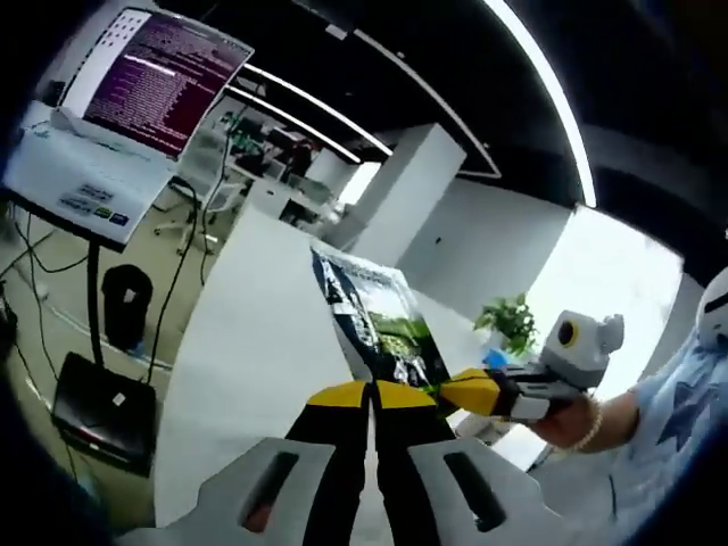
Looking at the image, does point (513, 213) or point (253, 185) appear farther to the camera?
point (513, 213)

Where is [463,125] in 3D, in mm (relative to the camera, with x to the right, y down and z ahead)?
(1205, -1873, 2480)

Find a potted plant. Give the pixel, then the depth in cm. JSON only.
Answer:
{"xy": [512, 324], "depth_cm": 112.0}

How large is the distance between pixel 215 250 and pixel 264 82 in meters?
3.924

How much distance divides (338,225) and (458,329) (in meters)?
1.621

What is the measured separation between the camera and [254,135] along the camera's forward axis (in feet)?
12.319

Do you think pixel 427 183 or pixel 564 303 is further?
pixel 427 183

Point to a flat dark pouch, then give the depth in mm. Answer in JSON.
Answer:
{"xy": [382, 324], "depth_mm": 177}

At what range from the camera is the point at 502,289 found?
2.699 m

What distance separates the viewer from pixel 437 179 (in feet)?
10.066

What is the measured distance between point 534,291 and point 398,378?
291.8cm

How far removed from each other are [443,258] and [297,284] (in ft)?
10.822

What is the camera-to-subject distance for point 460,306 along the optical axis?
3.076 meters

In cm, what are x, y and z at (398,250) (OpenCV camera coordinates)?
(41.8, -31.3, 332.6)

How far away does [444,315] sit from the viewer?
4.521ft

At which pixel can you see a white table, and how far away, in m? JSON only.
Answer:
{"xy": [250, 330], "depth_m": 0.324}

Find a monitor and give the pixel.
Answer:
[159, 74]

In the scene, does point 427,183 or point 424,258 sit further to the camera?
point 424,258

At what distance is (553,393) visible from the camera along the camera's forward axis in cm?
13.9

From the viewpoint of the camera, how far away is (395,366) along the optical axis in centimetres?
15.9

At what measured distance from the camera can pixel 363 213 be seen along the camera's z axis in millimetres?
3230

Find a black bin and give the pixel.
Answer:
(124, 302)
